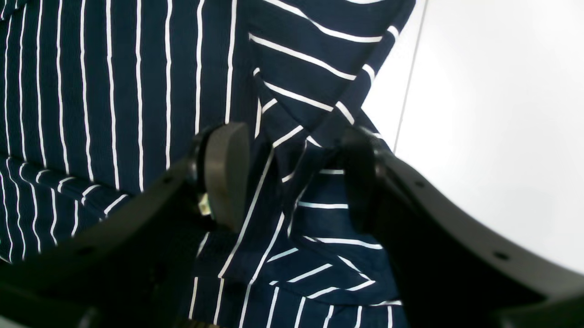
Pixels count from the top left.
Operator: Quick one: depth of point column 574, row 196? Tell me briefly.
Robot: Point column 574, row 196 appears at a camera distance of 18.4cm.
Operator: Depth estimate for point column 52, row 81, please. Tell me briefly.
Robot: The camera sees point column 52, row 81 at a depth of 22.0cm.
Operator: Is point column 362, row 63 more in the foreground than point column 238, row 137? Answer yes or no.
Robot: No
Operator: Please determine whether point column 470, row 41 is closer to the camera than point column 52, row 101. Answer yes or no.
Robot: Yes
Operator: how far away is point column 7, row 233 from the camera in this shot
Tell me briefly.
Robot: The depth of point column 7, row 233 is 26.3cm.
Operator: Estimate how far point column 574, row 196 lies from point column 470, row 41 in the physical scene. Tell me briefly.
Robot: As the crow flies, point column 470, row 41 to point column 574, row 196 is 14.1cm.
